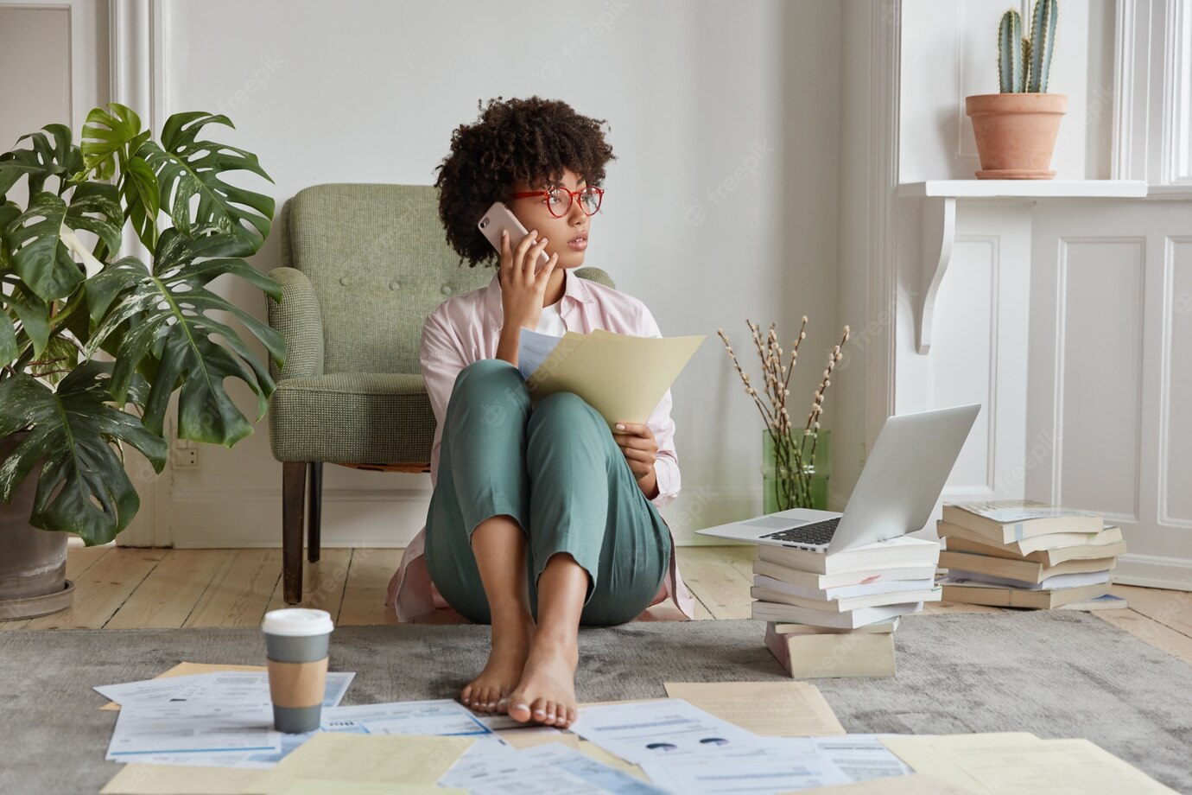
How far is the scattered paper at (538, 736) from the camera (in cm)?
365.4
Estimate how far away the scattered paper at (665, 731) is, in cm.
369.3
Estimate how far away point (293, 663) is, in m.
3.601
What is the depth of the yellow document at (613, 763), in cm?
359.7
